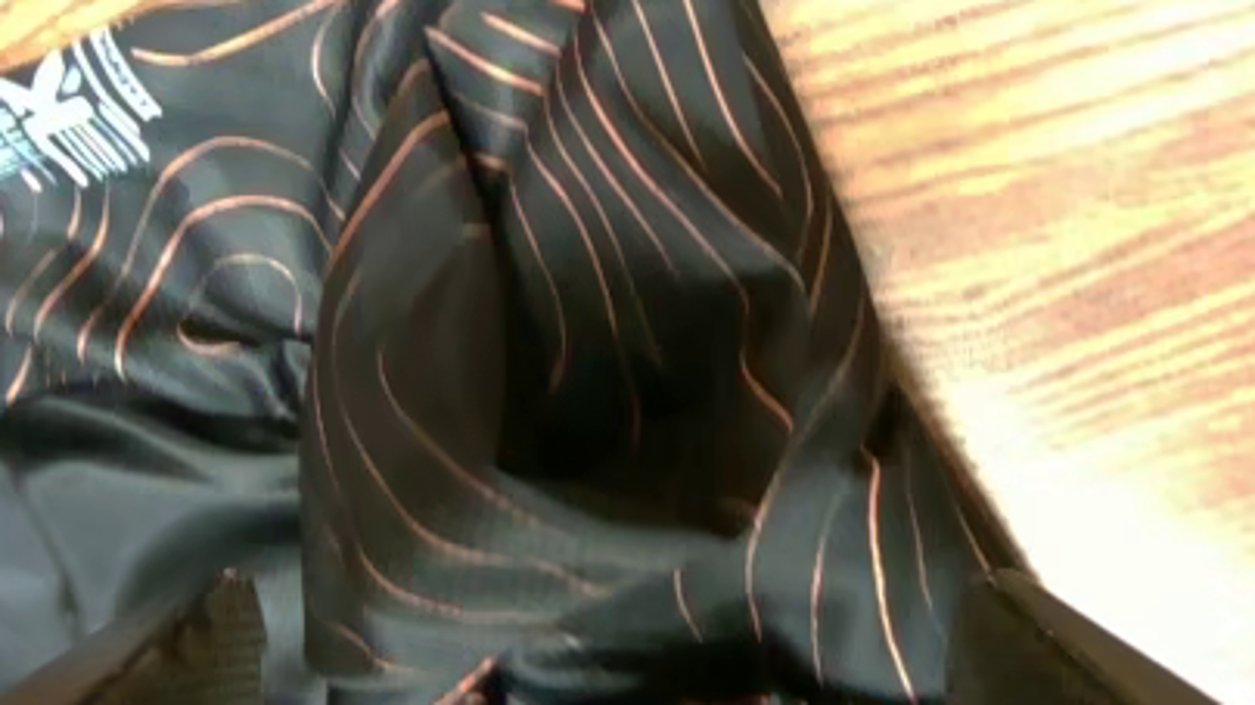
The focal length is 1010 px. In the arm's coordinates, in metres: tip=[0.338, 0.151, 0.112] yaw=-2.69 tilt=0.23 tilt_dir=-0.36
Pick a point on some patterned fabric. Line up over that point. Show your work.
Patterned fabric: at (346, 293)
Spot straight below the gripper: (694, 289)
Error right in the picture: about -0.069 m
Error up in the picture: about -0.002 m
Picture right, in the arm's axes = (cos(yaw), sin(yaw)) = (cos(-2.69), sin(-2.69)) = (-0.900, -0.436)
Picture up, in the arm's axes = (-sin(yaw), cos(yaw)) = (0.436, -0.900)
Move = error right * picture right + error up * picture up = -0.069 * (-0.900, -0.436) + (-0.002) * (0.436, -0.900) = (0.061, 0.032) m
New position = tip + move = (0.338, 0.151) + (0.061, 0.032) = (0.399, 0.183) m
Distance to move = sqrt(0.061^2 + 0.032^2) = 0.069 m
Already lined up (within 0.02 m)? 0.069 >= 0.02, so no
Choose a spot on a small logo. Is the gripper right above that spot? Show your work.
Small logo: at (41, 128)
Spot straight below the gripper: (694, 289)
Error right in the picture: about -0.148 m
Error up in the picture: about 0.026 m
Picture right, in the arm's axes = (cos(yaw), sin(yaw)) = (cos(-2.69), sin(-2.69)) = (-0.900, -0.436)
Picture up, in the arm's axes = (-sin(yaw), cos(yaw)) = (0.436, -0.900)
Move = error right * picture right + error up * picture up = -0.148 * (-0.900, -0.436) + 0.026 * (0.436, -0.900) = (0.145, 0.041) m
New position = tip + move = (0.338, 0.151) + (0.145, 0.041) = (0.483, 0.192) m
Distance to move = sqrt(0.145^2 + 0.041^2) = 0.151 m
Lined up (within 0.02 m)? 0.151 >= 0.02, so no
